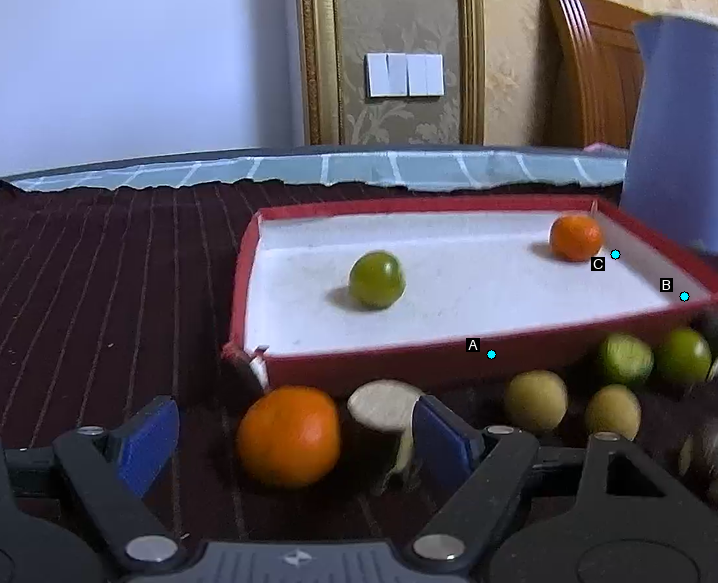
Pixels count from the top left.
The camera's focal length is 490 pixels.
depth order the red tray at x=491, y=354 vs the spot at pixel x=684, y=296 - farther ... the spot at pixel x=684, y=296
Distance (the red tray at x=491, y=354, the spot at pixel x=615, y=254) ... 231 millimeters
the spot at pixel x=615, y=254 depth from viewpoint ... 387 millimeters
